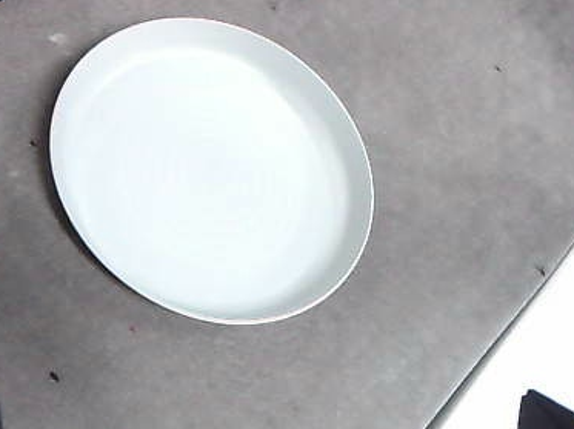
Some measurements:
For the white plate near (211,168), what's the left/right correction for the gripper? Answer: 3.0 cm to the left
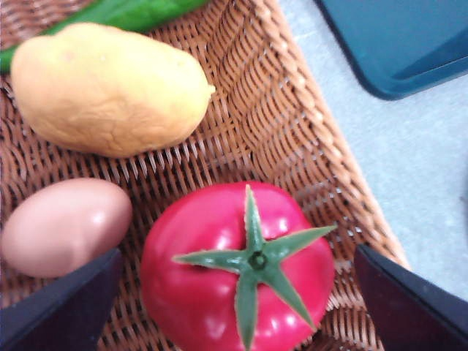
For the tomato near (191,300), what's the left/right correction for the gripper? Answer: 1.8 cm to the left
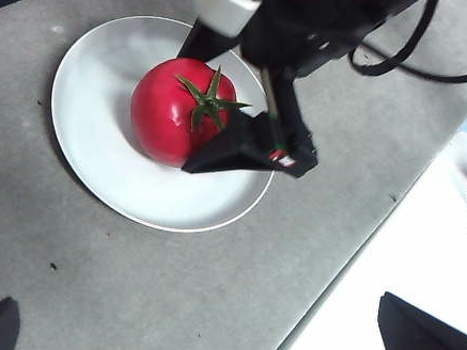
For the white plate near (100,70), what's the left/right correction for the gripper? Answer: 8.0 cm to the left
